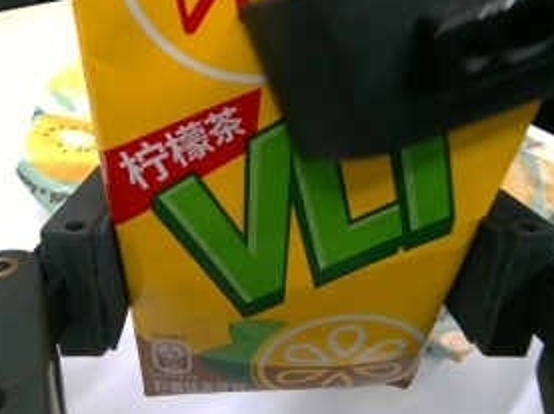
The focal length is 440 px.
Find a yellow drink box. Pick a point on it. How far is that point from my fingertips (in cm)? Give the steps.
Where the fingertips would meet: pixel (288, 191), depth ≈ 11.2 cm
Yellow drink box: pixel (293, 253), depth ≈ 7.5 cm
Ahead = object depth − fingertip depth = 7.5 − 11.2 = -3.7 cm
Right of the fingertips ≈ -0.3 cm
Down from the fingertips ≈ 1.0 cm
Total distance = √(ahead² + right² + down²) = √((-3.7)² + (-0.3)² + 1.0²) = 3.8 cm
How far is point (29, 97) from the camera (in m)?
0.328
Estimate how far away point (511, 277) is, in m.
0.071
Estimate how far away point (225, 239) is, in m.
0.073
